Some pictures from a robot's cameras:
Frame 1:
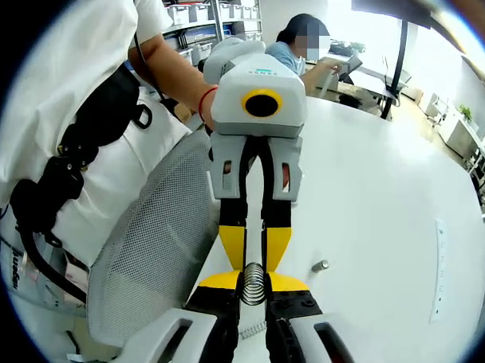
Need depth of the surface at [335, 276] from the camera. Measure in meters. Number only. 0.234
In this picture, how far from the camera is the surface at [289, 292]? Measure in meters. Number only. 0.077
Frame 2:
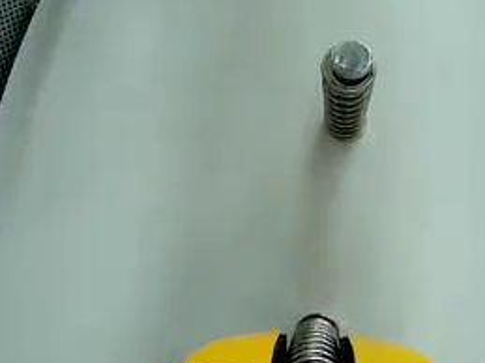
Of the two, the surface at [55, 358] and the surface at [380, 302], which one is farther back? surface at [55, 358]
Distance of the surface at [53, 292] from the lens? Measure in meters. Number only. 0.174
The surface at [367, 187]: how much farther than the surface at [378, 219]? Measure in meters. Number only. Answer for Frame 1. 0.053
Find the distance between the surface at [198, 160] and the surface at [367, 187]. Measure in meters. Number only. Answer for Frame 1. 0.389
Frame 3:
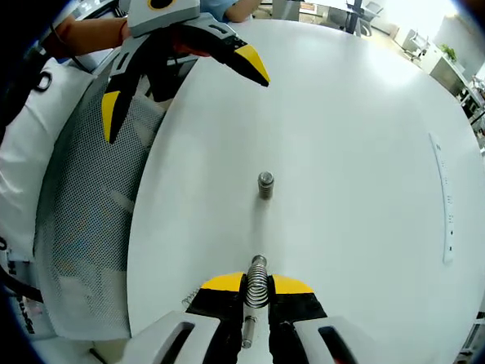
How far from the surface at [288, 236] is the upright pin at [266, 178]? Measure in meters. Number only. 0.082
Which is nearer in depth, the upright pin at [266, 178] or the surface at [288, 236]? upright pin at [266, 178]
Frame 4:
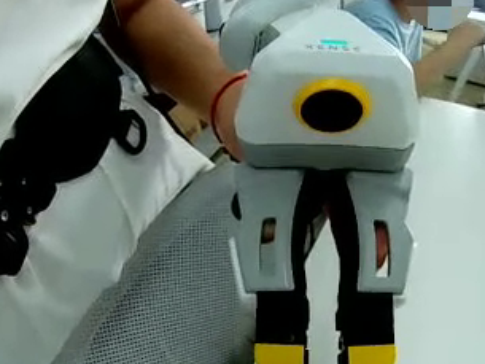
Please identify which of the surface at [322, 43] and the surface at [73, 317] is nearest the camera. surface at [322, 43]
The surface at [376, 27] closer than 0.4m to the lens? No
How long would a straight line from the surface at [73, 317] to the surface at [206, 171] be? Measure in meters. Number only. 0.197
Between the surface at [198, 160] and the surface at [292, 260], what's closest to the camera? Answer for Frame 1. surface at [292, 260]
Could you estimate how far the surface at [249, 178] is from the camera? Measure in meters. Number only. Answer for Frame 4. 0.163
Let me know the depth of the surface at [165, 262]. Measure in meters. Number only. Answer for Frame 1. 0.258
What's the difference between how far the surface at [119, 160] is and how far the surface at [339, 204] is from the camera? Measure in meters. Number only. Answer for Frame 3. 0.037
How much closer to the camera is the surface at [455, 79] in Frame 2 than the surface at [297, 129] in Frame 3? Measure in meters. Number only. 0.089
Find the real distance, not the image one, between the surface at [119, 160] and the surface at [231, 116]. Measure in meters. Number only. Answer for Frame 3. 0.199
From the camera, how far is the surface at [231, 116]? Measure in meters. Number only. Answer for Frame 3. 0.259
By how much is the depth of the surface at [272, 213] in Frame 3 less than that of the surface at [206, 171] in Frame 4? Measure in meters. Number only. 0.153
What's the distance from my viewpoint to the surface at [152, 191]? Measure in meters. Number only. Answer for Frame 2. 0.170
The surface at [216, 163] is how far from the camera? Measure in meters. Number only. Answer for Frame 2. 0.166
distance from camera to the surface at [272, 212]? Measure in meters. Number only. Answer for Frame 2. 0.158
